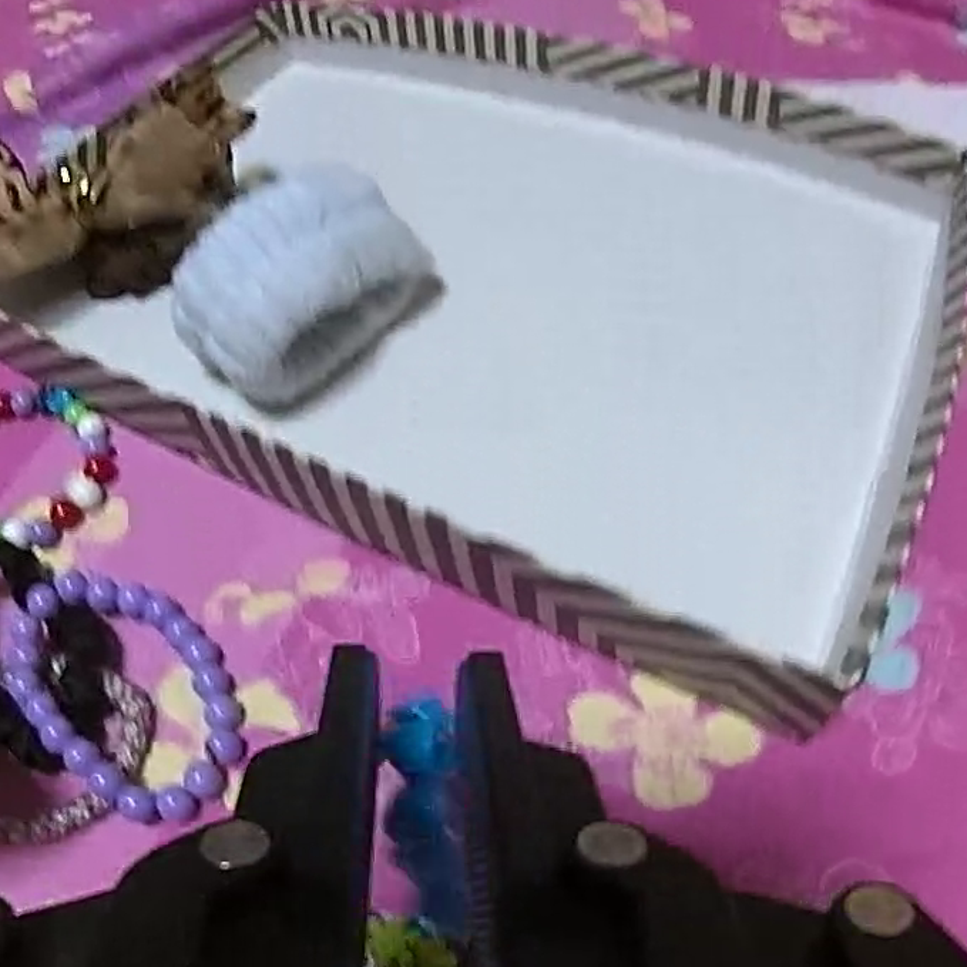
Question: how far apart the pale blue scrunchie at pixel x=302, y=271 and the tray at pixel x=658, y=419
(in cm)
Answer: 11.3

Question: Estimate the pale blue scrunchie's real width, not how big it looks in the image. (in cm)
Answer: 7.6

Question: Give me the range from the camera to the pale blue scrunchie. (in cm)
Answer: 24.6

